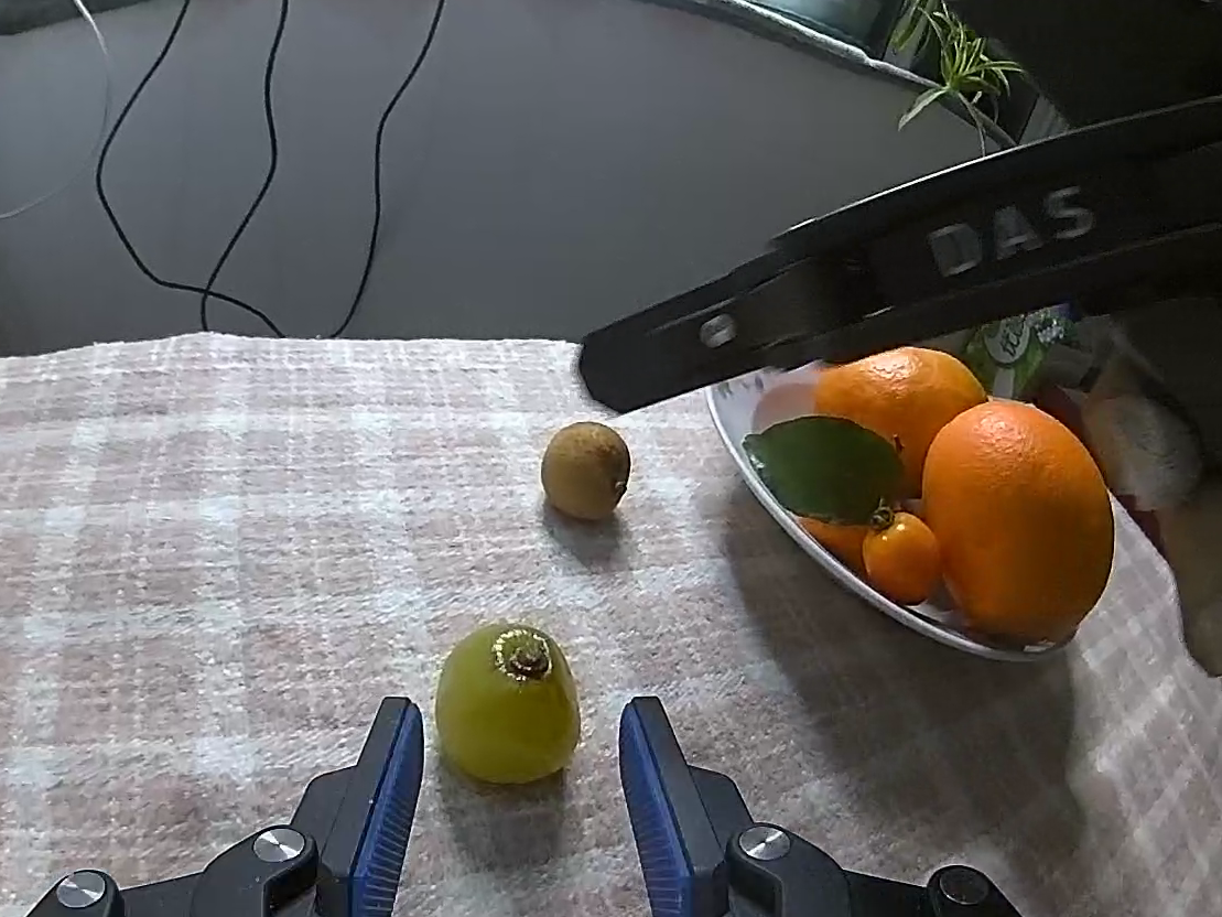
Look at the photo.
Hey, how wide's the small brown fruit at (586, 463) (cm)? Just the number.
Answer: 2.6
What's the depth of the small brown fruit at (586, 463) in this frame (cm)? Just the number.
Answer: 19.7
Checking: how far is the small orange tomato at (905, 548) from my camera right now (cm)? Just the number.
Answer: 17.4
